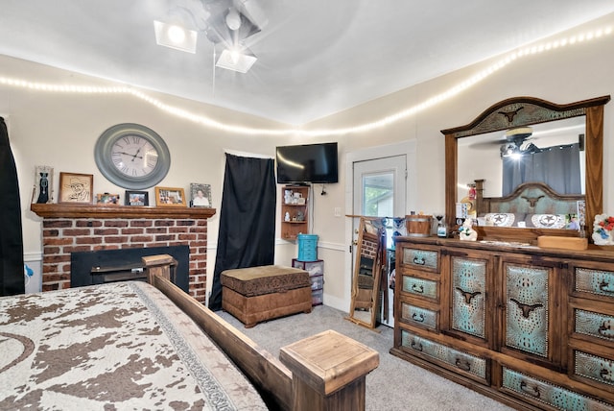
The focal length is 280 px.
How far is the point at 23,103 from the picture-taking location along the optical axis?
2.59 m

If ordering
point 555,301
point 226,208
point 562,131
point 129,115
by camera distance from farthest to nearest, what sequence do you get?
point 226,208 > point 129,115 > point 562,131 > point 555,301

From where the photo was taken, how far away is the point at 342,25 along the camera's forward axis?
2070 mm

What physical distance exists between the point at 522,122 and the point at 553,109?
0.19 metres

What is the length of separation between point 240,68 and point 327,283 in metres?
2.80

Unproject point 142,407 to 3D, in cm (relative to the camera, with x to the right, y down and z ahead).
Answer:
(-36, 45, 62)

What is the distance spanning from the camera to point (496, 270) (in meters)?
1.98

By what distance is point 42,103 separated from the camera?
2.66 m

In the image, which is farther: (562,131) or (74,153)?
(74,153)

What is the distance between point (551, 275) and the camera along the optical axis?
1.75 metres

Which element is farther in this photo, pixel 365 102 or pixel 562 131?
pixel 365 102

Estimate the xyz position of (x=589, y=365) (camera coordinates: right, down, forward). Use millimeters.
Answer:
(1606, 908, 1610)

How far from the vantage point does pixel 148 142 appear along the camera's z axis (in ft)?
10.4

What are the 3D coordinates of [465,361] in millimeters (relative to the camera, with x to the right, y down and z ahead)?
(1179, 1158, 2104)

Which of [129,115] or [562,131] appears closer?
[562,131]

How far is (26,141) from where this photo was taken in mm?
2592

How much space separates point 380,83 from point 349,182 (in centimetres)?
122

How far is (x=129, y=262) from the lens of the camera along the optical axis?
9.68 feet

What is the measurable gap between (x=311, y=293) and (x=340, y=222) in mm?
992

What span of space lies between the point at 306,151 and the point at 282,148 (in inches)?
14.7

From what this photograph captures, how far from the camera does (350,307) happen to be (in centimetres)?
338

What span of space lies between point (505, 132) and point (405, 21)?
1198 mm

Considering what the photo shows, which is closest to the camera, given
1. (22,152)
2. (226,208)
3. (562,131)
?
(562,131)
